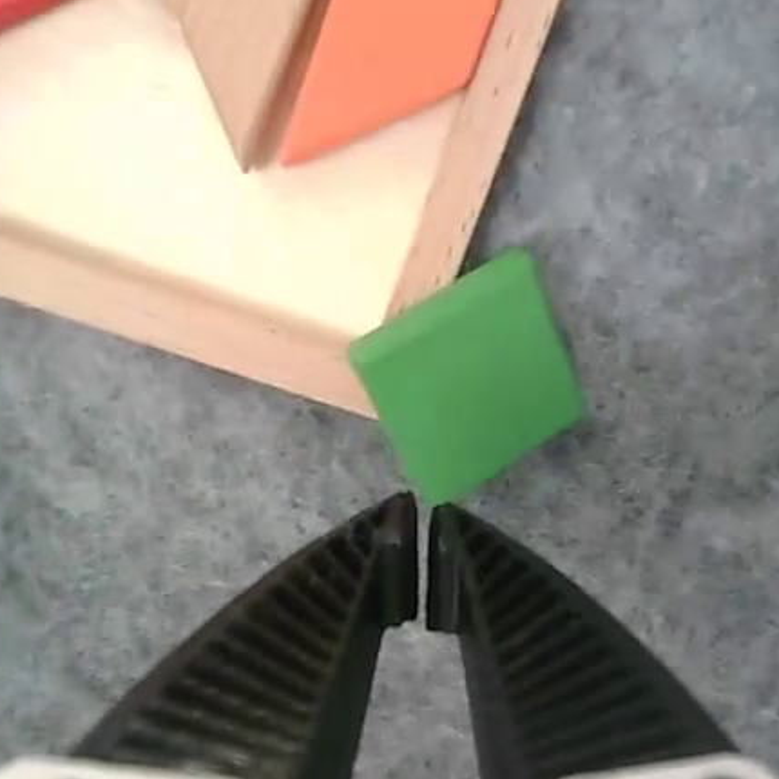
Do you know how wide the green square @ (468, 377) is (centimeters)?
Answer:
around 3.6 cm
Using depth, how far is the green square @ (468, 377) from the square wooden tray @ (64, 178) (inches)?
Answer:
around 3.0 in
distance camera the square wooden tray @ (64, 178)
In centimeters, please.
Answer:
around 14.1 cm
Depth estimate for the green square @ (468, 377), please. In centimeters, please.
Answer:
around 14.6 cm
